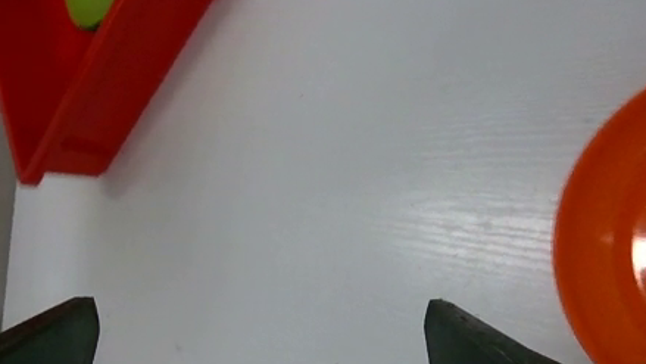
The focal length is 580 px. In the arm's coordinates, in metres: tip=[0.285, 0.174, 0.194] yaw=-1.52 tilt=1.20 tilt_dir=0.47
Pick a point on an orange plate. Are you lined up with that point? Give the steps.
Orange plate: pixel (645, 242)
Spot straight below the gripper: (543, 318)
Gap right in the picture ≈ 0.045 m
Gap up in the picture ≈ 0.031 m
Picture right, in the arm's axes = (cos(yaw), sin(yaw)) = (cos(-1.52), sin(-1.52)) = (0.051, -0.999)
Picture up, in the arm's axes = (-sin(yaw), cos(yaw)) = (0.999, 0.051)
Move = gap right × picture right + gap up × picture up = 0.045 × (0.051, -0.999) + 0.031 × (0.999, 0.051) = (0.033, -0.043) m
Goal = tip + move = (0.285, 0.174) + (0.033, -0.043) = (0.318, 0.131) m
Length of the move = √(0.033² + (-0.043)²) = 0.054 m
Lined up (within 0.02 m)? 0.054 ≥ 0.02, so no
